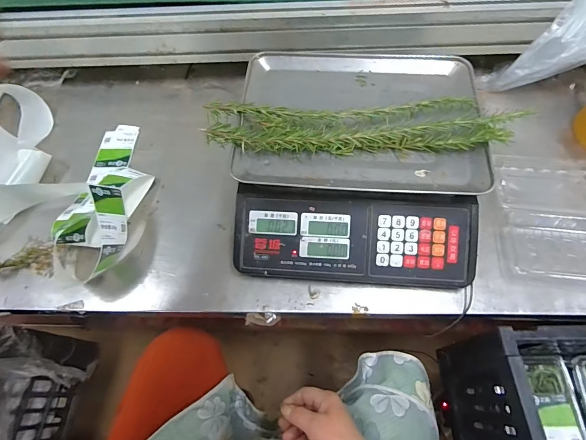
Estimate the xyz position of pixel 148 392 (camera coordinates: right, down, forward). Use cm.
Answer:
(-20.8, 24.8, 49.0)

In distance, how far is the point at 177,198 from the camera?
0.555 m

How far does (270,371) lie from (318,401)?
1.628 feet

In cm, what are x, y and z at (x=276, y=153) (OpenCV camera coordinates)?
(-2.2, -8.8, 45.5)

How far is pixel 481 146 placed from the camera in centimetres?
43.6

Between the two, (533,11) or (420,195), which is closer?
(420,195)

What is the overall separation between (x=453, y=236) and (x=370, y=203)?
0.113 m

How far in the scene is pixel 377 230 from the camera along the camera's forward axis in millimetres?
447

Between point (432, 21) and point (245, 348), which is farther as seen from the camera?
point (245, 348)

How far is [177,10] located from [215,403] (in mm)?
664

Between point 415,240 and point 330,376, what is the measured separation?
62.7 cm

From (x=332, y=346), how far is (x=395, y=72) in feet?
2.388

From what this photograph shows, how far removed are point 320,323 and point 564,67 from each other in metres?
0.656

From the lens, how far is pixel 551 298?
0.448 meters

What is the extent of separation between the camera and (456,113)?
1.548 feet

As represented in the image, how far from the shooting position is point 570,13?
1.747ft

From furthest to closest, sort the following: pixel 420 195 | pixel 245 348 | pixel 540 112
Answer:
1. pixel 245 348
2. pixel 540 112
3. pixel 420 195

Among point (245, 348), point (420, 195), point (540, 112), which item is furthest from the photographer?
point (245, 348)

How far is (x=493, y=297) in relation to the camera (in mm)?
455

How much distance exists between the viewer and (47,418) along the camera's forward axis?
0.516 metres

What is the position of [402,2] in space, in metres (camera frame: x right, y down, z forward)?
(0.179, -0.357, 0.558)

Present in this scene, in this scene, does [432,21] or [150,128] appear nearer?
[432,21]

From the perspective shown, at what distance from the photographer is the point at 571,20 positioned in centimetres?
51.8
